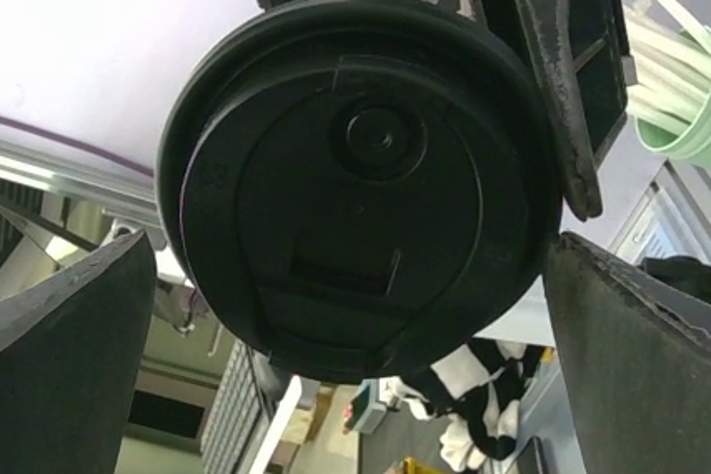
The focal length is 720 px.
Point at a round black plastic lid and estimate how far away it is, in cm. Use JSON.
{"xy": [360, 192], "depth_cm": 14.3}
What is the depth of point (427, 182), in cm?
14.1
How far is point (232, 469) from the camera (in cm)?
93.1
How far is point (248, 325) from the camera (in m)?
0.157
